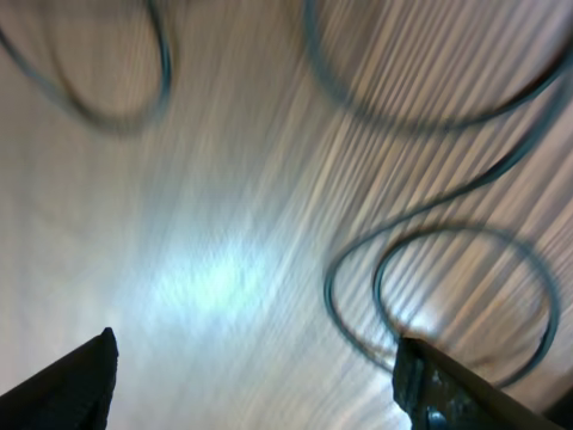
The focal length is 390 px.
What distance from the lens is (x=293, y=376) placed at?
13.52 inches

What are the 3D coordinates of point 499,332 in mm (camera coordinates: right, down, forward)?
(151, 84, 284)

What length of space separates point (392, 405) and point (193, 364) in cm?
18.1

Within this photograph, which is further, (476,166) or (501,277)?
(501,277)

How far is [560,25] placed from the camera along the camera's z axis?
198 mm

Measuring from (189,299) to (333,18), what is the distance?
0.24 metres

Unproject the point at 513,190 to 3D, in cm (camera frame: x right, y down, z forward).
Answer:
(13.4, -1.5, 23.8)

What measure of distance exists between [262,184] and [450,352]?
0.627ft

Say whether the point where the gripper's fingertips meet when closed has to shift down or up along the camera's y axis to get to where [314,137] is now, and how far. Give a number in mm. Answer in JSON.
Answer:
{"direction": "up", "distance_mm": 83}

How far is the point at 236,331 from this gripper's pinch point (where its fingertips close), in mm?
250

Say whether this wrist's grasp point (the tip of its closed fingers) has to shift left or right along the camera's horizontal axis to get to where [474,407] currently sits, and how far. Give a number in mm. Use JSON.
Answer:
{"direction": "right", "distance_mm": 38}

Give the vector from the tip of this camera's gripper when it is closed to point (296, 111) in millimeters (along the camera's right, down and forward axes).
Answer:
(12, -98, 145)

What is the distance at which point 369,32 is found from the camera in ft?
0.70

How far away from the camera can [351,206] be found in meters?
0.26

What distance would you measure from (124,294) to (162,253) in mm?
67

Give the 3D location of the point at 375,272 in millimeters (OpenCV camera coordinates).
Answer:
(63, 41, 281)

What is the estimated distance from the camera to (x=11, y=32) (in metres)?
0.25

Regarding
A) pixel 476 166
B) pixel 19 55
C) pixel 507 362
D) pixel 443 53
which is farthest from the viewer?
pixel 507 362

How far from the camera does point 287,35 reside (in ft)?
0.73

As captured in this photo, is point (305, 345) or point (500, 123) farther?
point (305, 345)

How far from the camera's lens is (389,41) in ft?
0.70

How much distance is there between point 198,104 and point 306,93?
0.07 m

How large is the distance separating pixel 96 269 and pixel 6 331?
17.4cm

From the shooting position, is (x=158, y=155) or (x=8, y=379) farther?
(x=8, y=379)

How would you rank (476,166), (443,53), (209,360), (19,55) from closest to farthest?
(443,53), (476,166), (19,55), (209,360)

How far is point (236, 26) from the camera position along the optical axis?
0.737 feet

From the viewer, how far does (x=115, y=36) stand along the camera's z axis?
239mm
